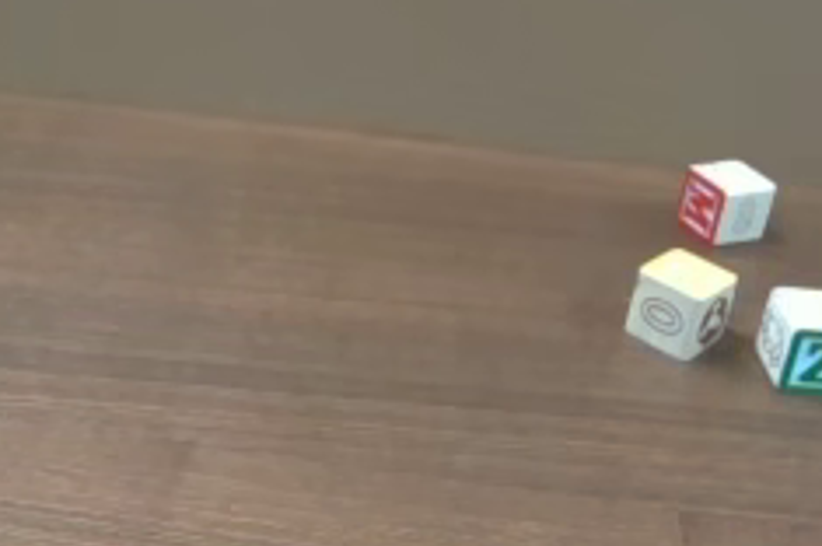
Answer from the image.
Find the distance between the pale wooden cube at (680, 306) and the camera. 17.8 in
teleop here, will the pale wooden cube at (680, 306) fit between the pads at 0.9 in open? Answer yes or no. No
